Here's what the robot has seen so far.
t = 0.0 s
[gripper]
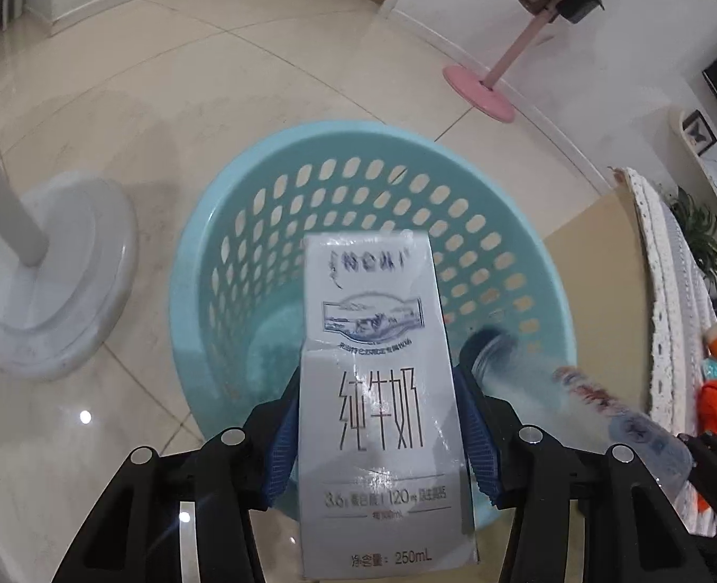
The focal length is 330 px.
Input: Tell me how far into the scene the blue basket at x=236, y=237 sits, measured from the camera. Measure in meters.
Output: Approx. 0.193 metres
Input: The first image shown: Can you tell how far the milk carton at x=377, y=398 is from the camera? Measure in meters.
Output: Approx. 0.101 metres
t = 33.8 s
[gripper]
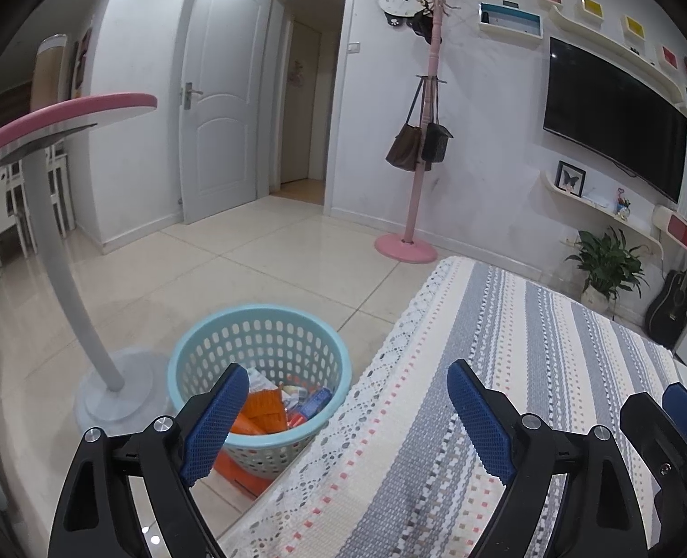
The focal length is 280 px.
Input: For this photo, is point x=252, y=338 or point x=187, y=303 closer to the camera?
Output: Point x=252, y=338
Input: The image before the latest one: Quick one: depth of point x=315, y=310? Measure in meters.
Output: Approx. 0.118 metres
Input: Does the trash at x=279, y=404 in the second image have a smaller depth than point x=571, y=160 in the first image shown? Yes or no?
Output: Yes
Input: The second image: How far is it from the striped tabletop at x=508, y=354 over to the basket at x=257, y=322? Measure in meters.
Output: Approx. 0.413 metres
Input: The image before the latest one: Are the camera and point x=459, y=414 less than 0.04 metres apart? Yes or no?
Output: No
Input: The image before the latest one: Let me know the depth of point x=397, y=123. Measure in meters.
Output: Approx. 0.806 metres
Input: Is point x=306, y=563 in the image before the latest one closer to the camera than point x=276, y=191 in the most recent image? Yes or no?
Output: Yes
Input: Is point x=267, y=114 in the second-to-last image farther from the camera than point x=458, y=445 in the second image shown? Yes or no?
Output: Yes
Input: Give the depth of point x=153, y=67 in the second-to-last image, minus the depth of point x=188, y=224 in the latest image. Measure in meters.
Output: -1.142 metres
